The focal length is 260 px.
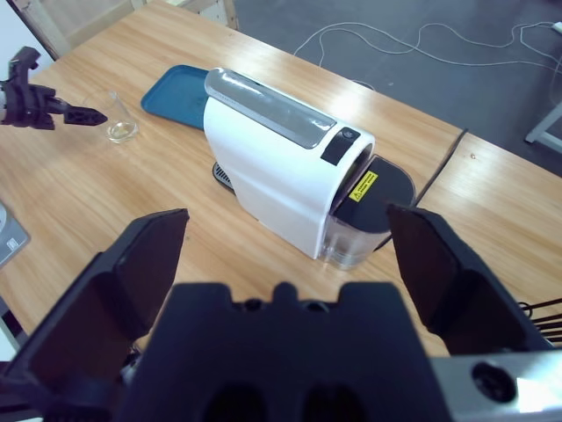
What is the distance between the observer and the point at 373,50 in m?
1.867

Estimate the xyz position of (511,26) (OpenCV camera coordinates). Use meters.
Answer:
(1.756, -1.539, 1.949)

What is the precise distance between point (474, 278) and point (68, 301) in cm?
10.5

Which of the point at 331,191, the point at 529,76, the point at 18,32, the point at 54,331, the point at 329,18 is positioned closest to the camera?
the point at 54,331

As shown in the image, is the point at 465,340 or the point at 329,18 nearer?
the point at 465,340

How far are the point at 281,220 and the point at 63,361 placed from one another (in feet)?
1.100

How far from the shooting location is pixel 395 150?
1.742ft

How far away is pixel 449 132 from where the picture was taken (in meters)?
0.546

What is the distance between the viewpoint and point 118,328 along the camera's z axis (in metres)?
0.078

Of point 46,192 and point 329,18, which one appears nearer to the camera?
point 46,192

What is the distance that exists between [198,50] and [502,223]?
2.651 feet

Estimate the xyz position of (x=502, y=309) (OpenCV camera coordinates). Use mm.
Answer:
(52, 21, 62)

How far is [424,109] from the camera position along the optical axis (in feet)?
5.267

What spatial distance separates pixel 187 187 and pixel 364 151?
0.354 m

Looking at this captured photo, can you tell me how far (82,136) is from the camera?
58.1 centimetres

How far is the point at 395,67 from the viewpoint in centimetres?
178.0

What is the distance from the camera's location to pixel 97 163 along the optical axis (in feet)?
1.790

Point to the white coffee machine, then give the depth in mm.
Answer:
[273, 168], 296 mm
